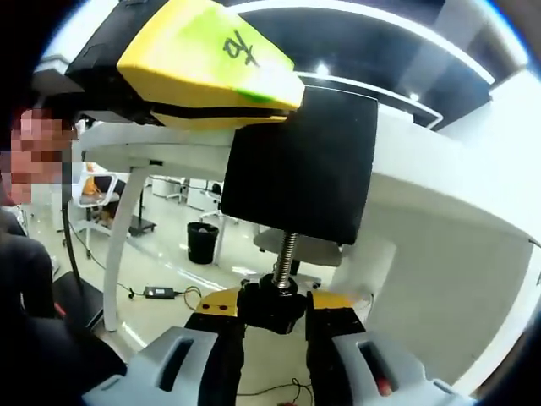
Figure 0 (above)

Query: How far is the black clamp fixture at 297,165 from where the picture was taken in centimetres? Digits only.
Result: 5.6
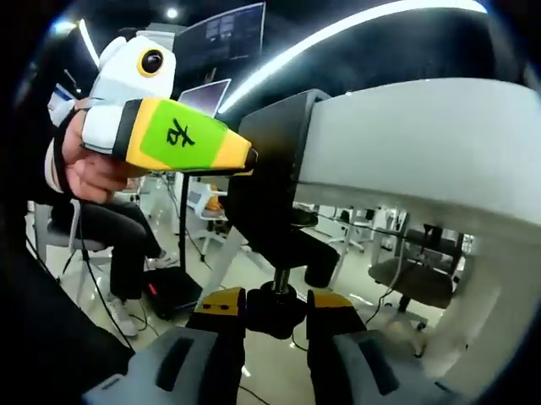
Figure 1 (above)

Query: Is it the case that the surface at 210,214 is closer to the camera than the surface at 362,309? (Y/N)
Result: N
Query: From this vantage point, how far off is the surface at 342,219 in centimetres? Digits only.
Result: 237.4
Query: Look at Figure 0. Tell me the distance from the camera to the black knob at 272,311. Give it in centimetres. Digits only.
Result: 8.6
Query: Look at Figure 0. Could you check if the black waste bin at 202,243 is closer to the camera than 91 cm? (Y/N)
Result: N
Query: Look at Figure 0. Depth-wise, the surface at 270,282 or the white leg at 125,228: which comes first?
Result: surface at 270,282
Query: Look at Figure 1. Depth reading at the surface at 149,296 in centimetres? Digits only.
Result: 67.0
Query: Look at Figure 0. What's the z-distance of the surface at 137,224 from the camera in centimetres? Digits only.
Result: 136.6
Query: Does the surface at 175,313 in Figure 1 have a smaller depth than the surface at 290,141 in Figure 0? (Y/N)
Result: N
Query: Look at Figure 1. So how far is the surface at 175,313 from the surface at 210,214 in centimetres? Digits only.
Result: 86.6
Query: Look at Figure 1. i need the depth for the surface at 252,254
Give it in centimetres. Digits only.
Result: 175.1
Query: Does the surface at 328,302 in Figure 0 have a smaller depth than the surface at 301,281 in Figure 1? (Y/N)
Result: Y
